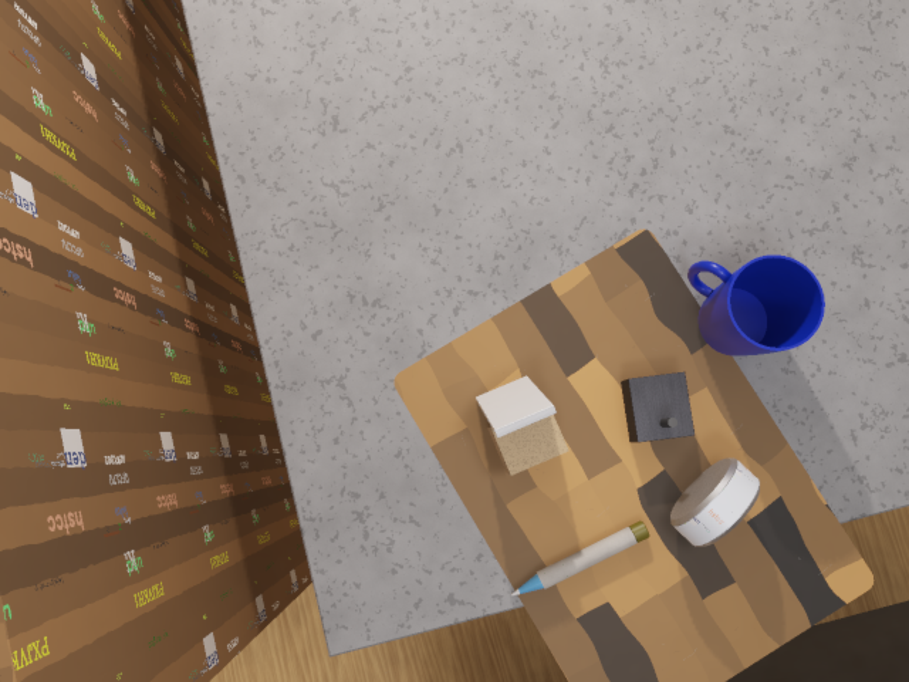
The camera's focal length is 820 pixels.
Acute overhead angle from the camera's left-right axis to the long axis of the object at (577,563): 26°
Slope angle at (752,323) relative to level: 0°
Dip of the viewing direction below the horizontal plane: 83°
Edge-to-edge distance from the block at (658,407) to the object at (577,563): 7.5 cm
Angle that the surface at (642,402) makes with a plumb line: 90°
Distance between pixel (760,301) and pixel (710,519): 23.4 cm
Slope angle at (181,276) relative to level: 90°
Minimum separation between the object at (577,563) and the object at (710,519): 2.4 cm
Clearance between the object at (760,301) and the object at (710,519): 9.7 cm
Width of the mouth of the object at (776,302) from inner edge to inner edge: 7.9 cm
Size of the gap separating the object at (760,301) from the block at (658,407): 4.2 cm
